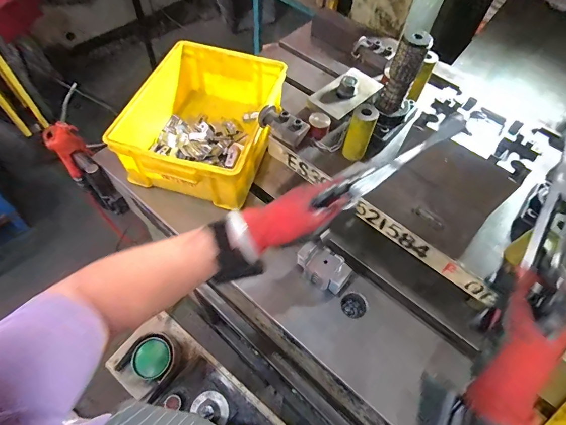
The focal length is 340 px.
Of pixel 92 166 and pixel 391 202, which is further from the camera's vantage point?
pixel 92 166

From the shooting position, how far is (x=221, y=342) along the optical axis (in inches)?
53.21

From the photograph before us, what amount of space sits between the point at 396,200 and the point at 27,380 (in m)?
0.527

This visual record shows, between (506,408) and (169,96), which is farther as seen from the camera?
(169,96)

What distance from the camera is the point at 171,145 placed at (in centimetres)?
72.6

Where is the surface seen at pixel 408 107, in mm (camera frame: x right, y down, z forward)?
(231, -193, 624)

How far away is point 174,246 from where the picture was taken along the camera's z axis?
1.252 ft

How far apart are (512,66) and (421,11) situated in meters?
0.436

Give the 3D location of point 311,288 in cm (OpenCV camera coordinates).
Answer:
(5.3, 13.9, 61.9)

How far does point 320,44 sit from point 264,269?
2.857 feet

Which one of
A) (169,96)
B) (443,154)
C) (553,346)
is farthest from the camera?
(169,96)

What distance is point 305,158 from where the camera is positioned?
609mm

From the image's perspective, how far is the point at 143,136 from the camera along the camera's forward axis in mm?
710

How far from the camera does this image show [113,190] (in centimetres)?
77.8

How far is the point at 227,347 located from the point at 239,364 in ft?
0.260

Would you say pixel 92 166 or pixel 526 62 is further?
pixel 526 62

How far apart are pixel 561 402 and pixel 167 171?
29.80 inches

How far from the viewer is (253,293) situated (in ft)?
2.052

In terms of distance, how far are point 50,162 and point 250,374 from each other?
1.623 meters

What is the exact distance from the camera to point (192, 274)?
37.7 centimetres

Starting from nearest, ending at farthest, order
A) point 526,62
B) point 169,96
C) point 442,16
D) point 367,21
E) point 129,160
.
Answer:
1. point 129,160
2. point 169,96
3. point 367,21
4. point 526,62
5. point 442,16

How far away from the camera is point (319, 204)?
39.9cm

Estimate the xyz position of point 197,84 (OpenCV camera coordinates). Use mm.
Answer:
(-217, -325, 860)
